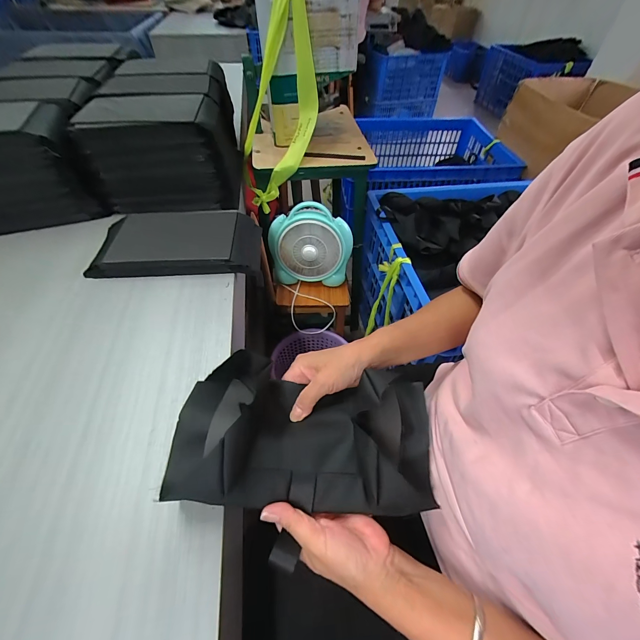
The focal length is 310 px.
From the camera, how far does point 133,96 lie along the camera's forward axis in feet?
2.062

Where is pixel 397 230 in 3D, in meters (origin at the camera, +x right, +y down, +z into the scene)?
(0.223, -0.260, 0.900)

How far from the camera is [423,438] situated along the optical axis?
38.0 centimetres

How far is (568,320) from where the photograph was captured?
20.5cm

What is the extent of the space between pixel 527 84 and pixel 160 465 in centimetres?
195.6

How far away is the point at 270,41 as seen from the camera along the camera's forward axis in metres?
0.693

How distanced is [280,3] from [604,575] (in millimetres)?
1003

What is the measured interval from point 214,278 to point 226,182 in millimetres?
245

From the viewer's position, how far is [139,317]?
0.516 meters

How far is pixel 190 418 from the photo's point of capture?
34.4 cm

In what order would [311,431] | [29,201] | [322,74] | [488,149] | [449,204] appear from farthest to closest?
[488,149]
[449,204]
[322,74]
[29,201]
[311,431]

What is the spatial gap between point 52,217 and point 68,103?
0.228 metres

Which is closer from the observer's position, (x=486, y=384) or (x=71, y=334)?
(x=486, y=384)

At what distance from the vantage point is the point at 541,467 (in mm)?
224

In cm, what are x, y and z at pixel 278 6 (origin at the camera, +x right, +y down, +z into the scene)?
(-8.9, -68.3, 67.8)

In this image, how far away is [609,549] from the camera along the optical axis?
17.2 cm

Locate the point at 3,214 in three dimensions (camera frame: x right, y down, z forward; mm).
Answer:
(-608, -203, 598)

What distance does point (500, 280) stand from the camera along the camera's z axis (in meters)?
0.269

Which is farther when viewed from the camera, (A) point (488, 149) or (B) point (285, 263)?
(A) point (488, 149)

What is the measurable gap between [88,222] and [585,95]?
2.164 meters

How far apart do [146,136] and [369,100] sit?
233.8 centimetres

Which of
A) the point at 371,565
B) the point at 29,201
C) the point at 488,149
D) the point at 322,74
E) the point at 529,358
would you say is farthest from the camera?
the point at 488,149

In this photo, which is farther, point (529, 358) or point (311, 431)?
point (311, 431)
